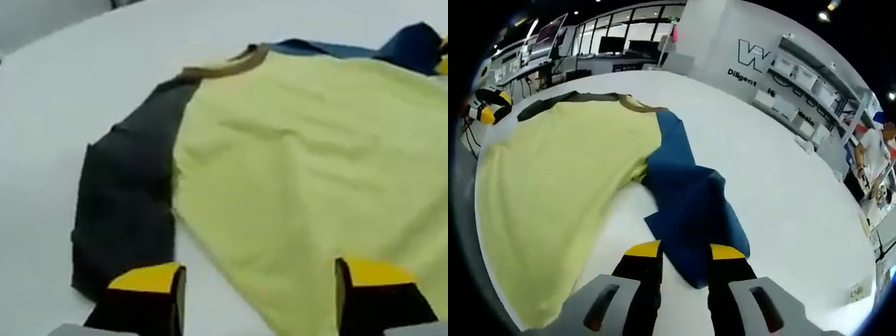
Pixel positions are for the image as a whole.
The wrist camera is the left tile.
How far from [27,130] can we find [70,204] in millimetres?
206

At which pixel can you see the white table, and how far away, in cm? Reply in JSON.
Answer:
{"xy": [32, 123], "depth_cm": 38.4}

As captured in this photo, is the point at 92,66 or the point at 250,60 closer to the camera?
the point at 250,60

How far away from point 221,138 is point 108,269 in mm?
162

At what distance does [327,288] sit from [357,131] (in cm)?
16.5

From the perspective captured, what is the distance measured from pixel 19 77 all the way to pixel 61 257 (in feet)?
1.88

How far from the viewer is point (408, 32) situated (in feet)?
1.10

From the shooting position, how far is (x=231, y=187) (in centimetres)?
24.4

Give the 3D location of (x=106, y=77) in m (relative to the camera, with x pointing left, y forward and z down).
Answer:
(0.201, 0.455, -0.145)

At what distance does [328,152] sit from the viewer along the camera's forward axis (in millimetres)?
254

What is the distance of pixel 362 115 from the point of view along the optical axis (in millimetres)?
288

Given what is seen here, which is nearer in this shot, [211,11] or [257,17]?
[257,17]

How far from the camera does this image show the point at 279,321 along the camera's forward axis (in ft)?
0.53

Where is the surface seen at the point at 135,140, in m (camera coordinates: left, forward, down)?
(0.093, 0.304, -0.028)

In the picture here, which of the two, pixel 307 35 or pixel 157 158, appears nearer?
pixel 157 158

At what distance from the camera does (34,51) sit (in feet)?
2.37

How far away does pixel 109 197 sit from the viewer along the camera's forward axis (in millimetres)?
243

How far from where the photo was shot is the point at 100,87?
1.419 ft
